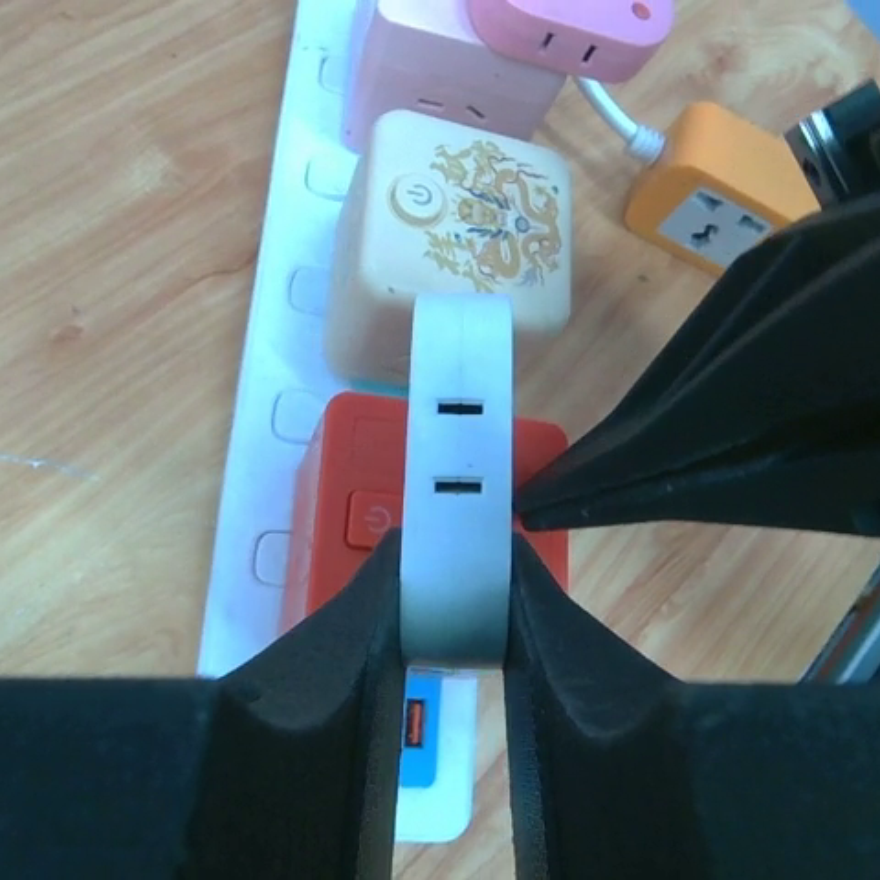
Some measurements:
(1) Along its longest axis, how long is the white strip at (455,567), in cm?
Solution: 5.8 cm.
(2) Determine whether the white strip at (455,567) is wider than 4 cm. Answer yes or no.
Solution: No.
(3) How far is the beige cube at (455,215) from me, looking through this camera, in cm?
Solution: 19.8 cm.
